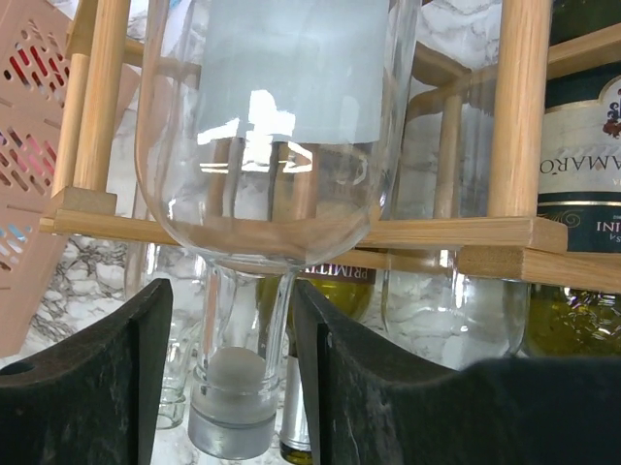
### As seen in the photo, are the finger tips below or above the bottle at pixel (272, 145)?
below

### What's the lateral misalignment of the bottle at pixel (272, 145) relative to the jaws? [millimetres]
right 12

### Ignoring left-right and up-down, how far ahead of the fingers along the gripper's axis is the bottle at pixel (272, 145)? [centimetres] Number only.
2.1

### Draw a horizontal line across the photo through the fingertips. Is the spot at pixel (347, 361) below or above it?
below

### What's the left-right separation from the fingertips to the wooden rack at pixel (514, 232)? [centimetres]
right 7.8

